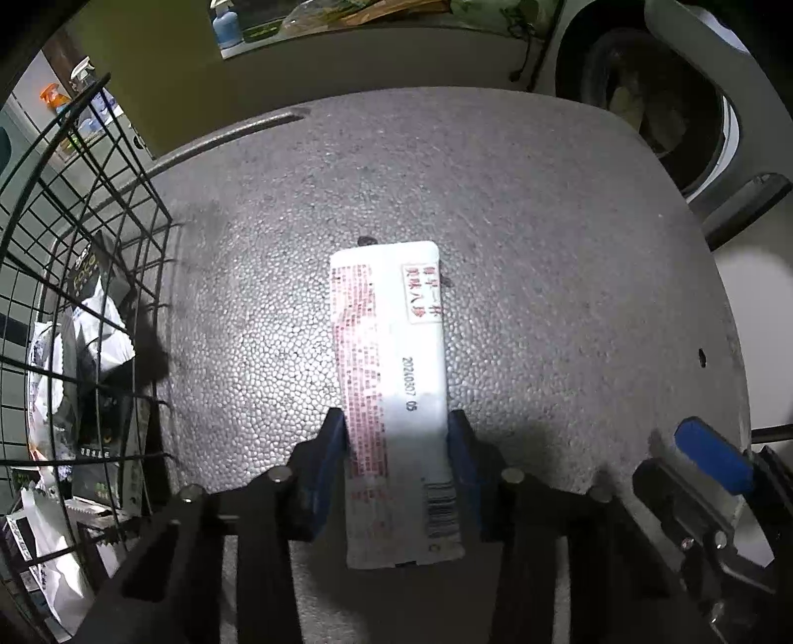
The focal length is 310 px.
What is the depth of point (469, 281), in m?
0.158
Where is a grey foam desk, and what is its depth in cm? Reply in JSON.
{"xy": [545, 248], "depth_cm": 16.5}
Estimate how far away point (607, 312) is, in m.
0.156
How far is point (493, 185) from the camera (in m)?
0.175
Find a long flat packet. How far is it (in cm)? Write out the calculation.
Pixel: (392, 397)
Opposite edges: (345, 407), (447, 399)
Apparent size = sqrt((447 - 345)^2 + (407 - 399)^2) = 102 px
Physical size: about 4.3 cm
Distance = focal length * physical size / apparent size = 310 * 4.3 / 102 = 13.1 cm
